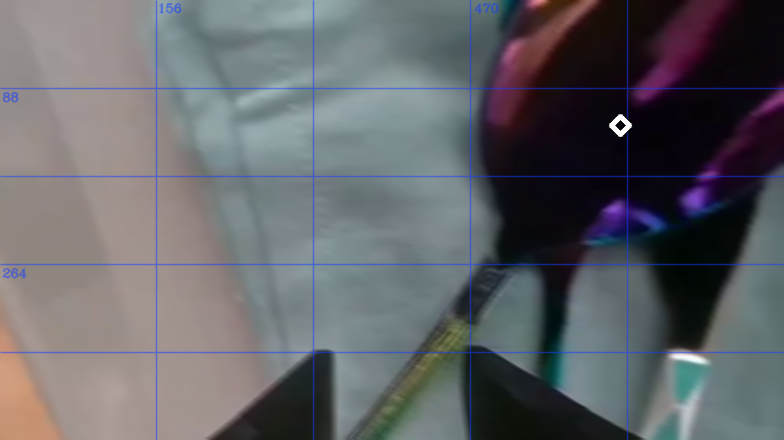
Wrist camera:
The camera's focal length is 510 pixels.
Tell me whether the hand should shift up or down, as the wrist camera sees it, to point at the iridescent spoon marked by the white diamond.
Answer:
up
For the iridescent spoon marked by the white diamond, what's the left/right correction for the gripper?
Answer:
right 33 mm
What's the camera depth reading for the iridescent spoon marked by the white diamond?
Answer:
81 mm
